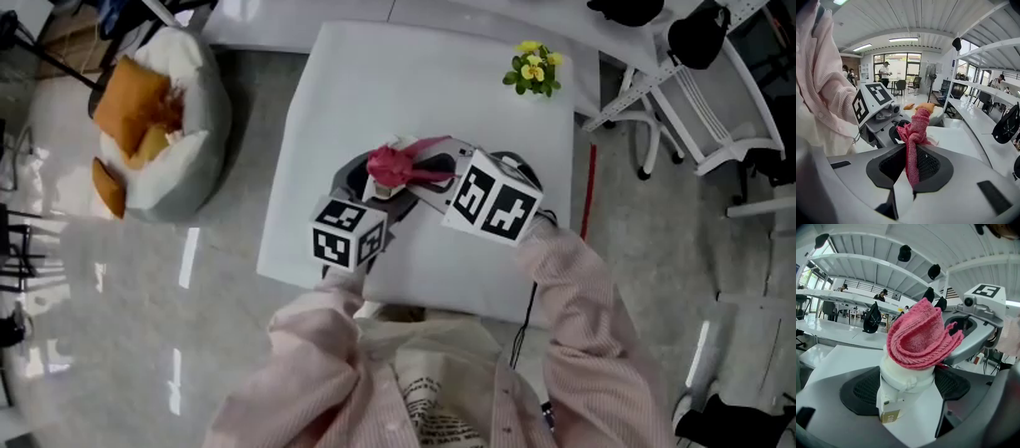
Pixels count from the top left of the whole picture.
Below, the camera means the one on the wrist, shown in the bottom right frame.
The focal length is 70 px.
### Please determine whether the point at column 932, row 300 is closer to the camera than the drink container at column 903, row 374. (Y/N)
N

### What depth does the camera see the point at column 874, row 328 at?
about 54.6 centimeters

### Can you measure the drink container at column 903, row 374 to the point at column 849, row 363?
about 32.9 centimeters

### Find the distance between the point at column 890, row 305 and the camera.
about 57.0 centimeters

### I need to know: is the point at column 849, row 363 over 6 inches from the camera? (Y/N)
Y

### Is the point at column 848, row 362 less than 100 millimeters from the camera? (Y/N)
N

